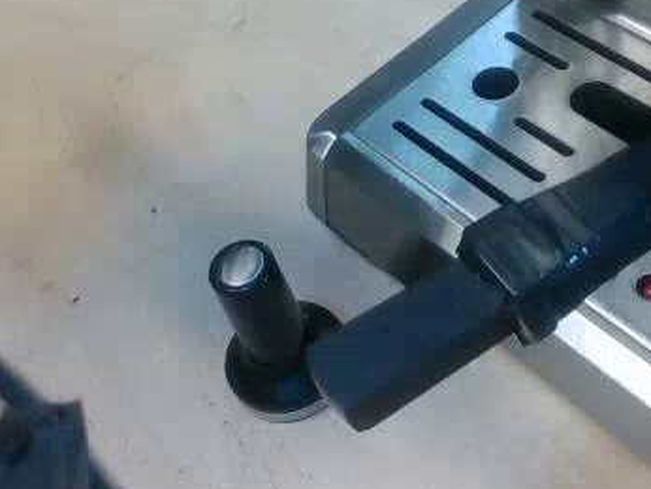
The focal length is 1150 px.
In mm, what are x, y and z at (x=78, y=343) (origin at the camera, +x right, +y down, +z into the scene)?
(-105, 42, 497)

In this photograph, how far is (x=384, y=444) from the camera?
0.432 metres

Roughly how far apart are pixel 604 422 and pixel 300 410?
0.379 feet

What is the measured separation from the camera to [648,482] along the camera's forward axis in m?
0.399

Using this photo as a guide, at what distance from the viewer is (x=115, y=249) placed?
20.69 inches

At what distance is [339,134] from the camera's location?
1.494ft

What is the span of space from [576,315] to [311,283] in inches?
5.37

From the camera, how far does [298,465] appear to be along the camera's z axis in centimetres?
43.6

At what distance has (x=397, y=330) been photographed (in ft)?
0.888

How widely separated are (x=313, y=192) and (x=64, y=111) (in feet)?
0.568

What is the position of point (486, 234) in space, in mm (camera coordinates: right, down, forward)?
(39, -2, 278)

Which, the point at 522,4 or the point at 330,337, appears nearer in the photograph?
the point at 330,337

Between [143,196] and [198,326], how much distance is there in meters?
0.085

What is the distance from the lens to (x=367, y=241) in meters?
0.466

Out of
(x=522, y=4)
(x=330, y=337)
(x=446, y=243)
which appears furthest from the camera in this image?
(x=522, y=4)

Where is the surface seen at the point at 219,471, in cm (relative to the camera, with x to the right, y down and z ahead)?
(-4.0, 8.6, 44.2)

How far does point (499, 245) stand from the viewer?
0.275m

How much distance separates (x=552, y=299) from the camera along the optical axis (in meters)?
0.270

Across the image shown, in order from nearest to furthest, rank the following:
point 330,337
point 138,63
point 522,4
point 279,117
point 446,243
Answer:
point 330,337, point 446,243, point 522,4, point 279,117, point 138,63

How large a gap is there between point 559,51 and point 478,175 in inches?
2.77

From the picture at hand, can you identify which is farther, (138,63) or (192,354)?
(138,63)

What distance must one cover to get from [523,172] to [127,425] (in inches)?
7.34
